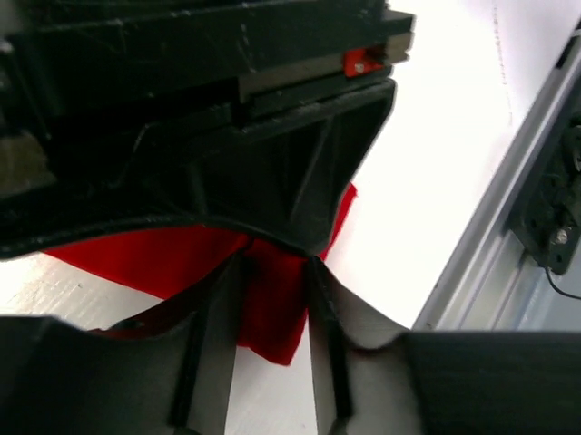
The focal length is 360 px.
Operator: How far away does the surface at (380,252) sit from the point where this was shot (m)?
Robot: About 0.204 m
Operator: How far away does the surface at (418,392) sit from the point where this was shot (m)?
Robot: About 0.033 m
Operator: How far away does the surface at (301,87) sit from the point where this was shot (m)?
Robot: About 0.077 m
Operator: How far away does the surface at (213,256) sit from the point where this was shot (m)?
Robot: About 0.155 m
